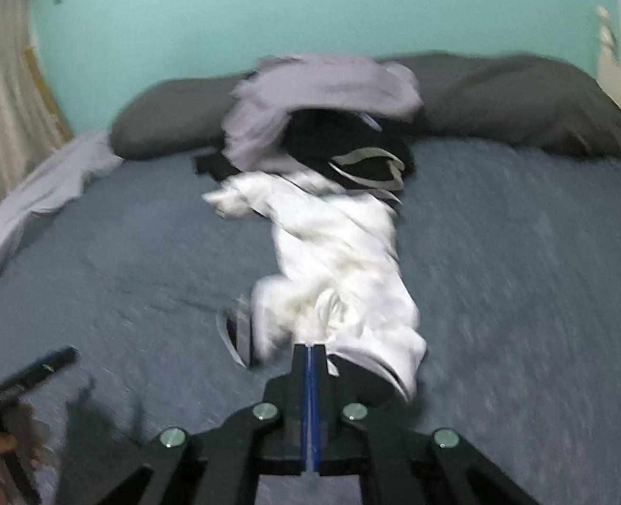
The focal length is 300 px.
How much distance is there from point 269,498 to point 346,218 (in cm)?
34.3

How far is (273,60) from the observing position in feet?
2.446

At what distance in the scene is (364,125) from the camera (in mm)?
575

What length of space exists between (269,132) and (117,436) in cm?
57.8

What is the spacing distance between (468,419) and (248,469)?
10.56 inches

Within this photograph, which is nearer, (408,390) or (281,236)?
(408,390)

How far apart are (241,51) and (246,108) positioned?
53.4cm

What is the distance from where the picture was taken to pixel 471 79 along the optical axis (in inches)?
23.82

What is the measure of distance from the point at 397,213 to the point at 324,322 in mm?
257

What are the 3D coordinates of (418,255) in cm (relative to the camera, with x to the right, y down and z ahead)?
(15.6, 0.3, 40.4)

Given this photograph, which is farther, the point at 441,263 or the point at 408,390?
the point at 441,263

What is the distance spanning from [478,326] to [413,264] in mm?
128

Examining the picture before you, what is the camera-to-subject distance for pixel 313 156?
56.9 cm

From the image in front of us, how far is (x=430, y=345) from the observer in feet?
0.977

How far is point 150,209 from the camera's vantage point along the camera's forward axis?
0.648m

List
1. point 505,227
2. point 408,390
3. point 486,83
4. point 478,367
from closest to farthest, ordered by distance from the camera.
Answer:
point 408,390, point 478,367, point 505,227, point 486,83

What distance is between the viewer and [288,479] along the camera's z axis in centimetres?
21.7

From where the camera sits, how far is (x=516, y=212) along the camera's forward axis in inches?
17.28

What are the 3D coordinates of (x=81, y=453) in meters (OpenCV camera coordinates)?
(-0.300, 0.253, 0.224)

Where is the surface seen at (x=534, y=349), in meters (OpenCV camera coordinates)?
(0.265, 0.107, 0.257)

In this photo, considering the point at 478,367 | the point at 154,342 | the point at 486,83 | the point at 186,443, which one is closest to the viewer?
the point at 186,443

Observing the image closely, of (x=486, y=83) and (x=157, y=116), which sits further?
(x=157, y=116)

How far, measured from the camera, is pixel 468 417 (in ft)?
0.747
